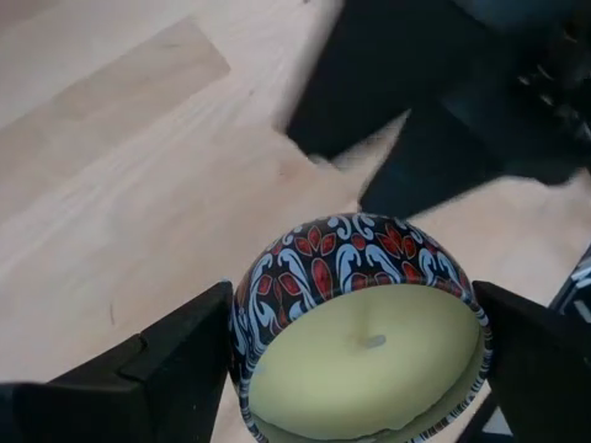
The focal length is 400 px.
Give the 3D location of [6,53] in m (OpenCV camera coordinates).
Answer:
(-0.179, -0.104, 0.254)

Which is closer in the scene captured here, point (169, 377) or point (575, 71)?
point (169, 377)

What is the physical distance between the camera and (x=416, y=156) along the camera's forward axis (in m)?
0.136

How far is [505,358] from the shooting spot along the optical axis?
0.278ft

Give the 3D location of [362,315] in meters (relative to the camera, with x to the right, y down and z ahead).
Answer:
(0.014, 0.020, 0.082)

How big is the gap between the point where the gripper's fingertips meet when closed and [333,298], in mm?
36

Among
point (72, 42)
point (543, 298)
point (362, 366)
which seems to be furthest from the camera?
point (543, 298)

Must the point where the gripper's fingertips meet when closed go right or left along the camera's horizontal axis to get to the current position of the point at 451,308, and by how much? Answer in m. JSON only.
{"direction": "right", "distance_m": 0.019}

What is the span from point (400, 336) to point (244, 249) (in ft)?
0.714

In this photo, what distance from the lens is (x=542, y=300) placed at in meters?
0.402

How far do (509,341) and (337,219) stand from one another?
4.5 cm

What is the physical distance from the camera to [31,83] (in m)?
0.257

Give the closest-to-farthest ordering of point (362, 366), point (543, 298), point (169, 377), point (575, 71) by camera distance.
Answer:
1. point (169, 377)
2. point (362, 366)
3. point (575, 71)
4. point (543, 298)

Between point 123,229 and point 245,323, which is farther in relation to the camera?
point 123,229

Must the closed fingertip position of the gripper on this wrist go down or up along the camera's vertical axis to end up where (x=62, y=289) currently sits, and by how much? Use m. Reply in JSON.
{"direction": "down", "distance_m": 0.023}

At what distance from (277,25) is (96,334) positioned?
10.36 inches

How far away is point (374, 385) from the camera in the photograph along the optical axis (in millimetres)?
94

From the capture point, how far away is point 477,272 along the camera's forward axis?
14.72 inches

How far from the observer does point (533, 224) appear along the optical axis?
1.334 feet

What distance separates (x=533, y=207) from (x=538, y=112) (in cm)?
32.4

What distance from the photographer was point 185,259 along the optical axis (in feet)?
0.921

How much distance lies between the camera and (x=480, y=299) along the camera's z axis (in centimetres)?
9.3

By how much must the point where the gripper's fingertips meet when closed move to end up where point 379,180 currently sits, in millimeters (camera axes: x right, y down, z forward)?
(15, -34, 29)

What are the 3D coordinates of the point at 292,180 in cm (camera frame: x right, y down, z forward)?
(-0.2, -3.2, 31.5)

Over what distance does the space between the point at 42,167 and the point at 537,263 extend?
444 millimetres

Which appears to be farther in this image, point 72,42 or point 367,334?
point 72,42

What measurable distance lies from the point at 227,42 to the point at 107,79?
91 mm
